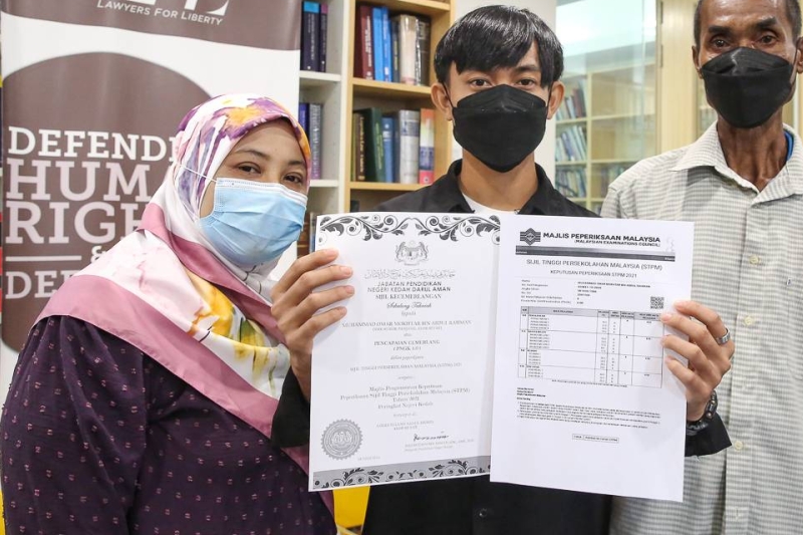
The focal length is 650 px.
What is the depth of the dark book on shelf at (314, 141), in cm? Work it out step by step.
Edges: (314, 102), (313, 179)
Real size ≈ 37.5 cm
Size in pixels = √((314 − 313)² + (179 − 102)²) = 77 px
Distance = focal length × real size ÷ size in pixels = 650 × 37.5 ÷ 77 = 316.6 cm
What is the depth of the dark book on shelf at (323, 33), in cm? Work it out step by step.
Edges: (324, 2), (322, 72)
Real size ≈ 33.6 cm
Size in pixels = √((324 − 322)² + (72 − 2)²) = 70 px
Distance = focal length × real size ÷ size in pixels = 650 × 33.6 ÷ 70 = 312.0 cm
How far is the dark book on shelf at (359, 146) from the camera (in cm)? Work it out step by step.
Edges: (359, 111), (358, 181)
Real size ≈ 34.6 cm
Size in pixels = √((359 − 358)² + (181 − 111)²) = 70 px
Distance = focal length × real size ÷ size in pixels = 650 × 34.6 ÷ 70 = 321.3 cm
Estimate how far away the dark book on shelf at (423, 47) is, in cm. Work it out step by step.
Edges: (424, 17), (423, 85)
Real size ≈ 35.6 cm
Size in pixels = √((424 − 423)² + (85 − 17)²) = 68 px
Distance = focal length × real size ÷ size in pixels = 650 × 35.6 ÷ 68 = 340.3 cm
